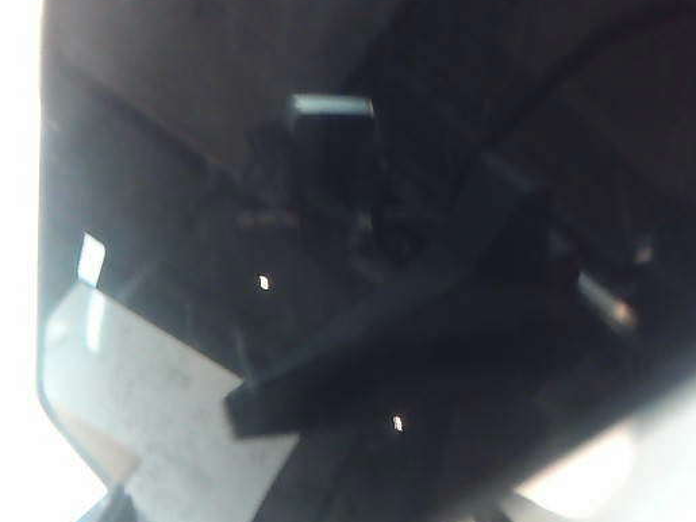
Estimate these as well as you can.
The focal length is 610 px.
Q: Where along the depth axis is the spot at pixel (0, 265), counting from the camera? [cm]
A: 22.2 centimetres
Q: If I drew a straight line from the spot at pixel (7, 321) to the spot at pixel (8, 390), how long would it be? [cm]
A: 2.6 centimetres
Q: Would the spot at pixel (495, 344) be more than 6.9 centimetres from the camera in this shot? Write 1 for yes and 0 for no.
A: 1
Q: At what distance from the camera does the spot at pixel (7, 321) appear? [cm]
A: 22.2 centimetres
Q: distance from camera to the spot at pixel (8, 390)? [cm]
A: 22.5 centimetres
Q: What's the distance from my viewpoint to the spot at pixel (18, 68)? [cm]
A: 20.3 centimetres
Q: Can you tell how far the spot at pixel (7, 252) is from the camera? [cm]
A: 21.8 centimetres
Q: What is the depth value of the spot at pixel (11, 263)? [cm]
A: 21.6 centimetres
